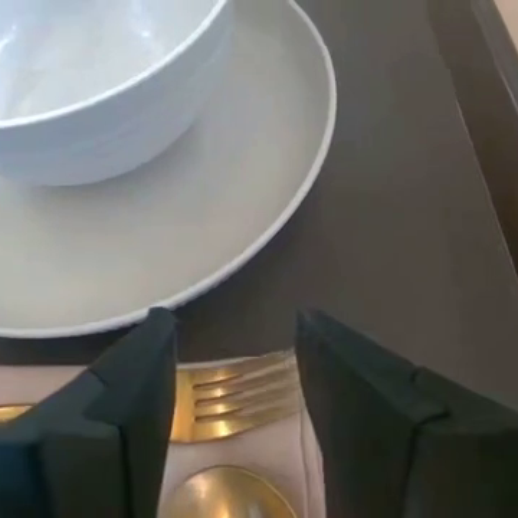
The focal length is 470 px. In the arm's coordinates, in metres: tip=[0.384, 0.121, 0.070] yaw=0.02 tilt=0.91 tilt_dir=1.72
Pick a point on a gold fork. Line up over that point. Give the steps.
Gold fork: pixel (233, 396)
Going straight down, the gripper lands at: (256, 402)
Offset right in the picture ≈ -0.008 m
Offset up in the picture ≈ 0.003 m
Picture right, in the arm's axes = (cos(yaw), sin(yaw)) = (cos(0.02), sin(0.02)) = (1.000, 0.020)
Picture up, in the arm's axes = (-sin(yaw), cos(yaw)) = (-0.020, 1.000)
Move = offset right × picture right + offset up × picture up = -0.008 × (1.000, 0.020) + 0.003 × (-0.020, 1.000) = (-0.008, 0.003) m
Goal = tip + move = (0.384, 0.121) + (-0.008, 0.003) = (0.376, 0.124) m
Distance to move = √((-0.008)² + 0.003²) = 0.009 m
Lined up before moving (within 0.02 m)? 0.009 < 0.02, so yes
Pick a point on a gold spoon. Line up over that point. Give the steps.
Gold spoon: pixel (219, 495)
Going straight down, the gripper lands at: (256, 402)
Offset right in the picture ≈ -0.014 m
Offset up in the picture ≈ -0.028 m
Picture right, in the arm's axes = (cos(yaw), sin(yaw)) = (cos(0.02), sin(0.02)) = (1.000, 0.020)
Picture up, in the arm's axes = (-sin(yaw), cos(yaw)) = (-0.020, 1.000)
Move = offset right × picture right + offset up × picture up = -0.014 × (1.000, 0.020) + (-0.028) × (-0.020, 1.000) = (-0.013, -0.028) m
Goal = tip + move = (0.384, 0.121) + (-0.013, -0.028) = (0.371, 0.093) m
Distance to move = √((-0.013)² + (-0.028)²) = 0.031 m
Lined up before moving (within 0.02 m)? 0.031 ≥ 0.02, so no
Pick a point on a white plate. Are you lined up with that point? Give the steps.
White plate: pixel (98, 232)
Going straight down, the gripper lands at: (256, 402)
Offset right in the picture ≈ -0.065 m
Offset up in the picture ≈ 0.078 m
Picture right, in the arm's axes = (cos(yaw), sin(yaw)) = (cos(0.02), sin(0.02)) = (1.000, 0.020)
Picture up, in the arm's axes = (-sin(yaw), cos(yaw)) = (-0.020, 1.000)
Move = offset right × picture right + offset up × picture up = -0.065 × (1.000, 0.020) + 0.078 × (-0.020, 1.000) = (-0.067, 0.077) m
Goal = tip + move = (0.384, 0.121) + (-0.067, 0.077) = (0.317, 0.198) m
Distance to move = √((-0.067)² + 0.077²) = 0.102 m
Lined up (within 0.02 m)? 0.102 ≥ 0.02, so no
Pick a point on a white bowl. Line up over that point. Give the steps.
White bowl: pixel (46, 72)
Going straight down, the gripper lands at: (256, 402)
Offset right in the picture ≈ -0.092 m
Offset up in the picture ≈ 0.158 m
Picture right, in the arm's axes = (cos(yaw), sin(yaw)) = (cos(0.02), sin(0.02)) = (1.000, 0.020)
Picture up, in the arm's axes = (-sin(yaw), cos(yaw)) = (-0.020, 1.000)
Move = offset right × picture right + offset up × picture up = -0.092 × (1.000, 0.020) + 0.158 × (-0.020, 1.000) = (-0.095, 0.156) m
Goal = tip + move = (0.384, 0.121) + (-0.095, 0.156) = (0.289, 0.277) m
Distance to move = √((-0.095)² + 0.156²) = 0.183 m
Lined up before moving (within 0.02 m)? 0.183 ≥ 0.02, so no
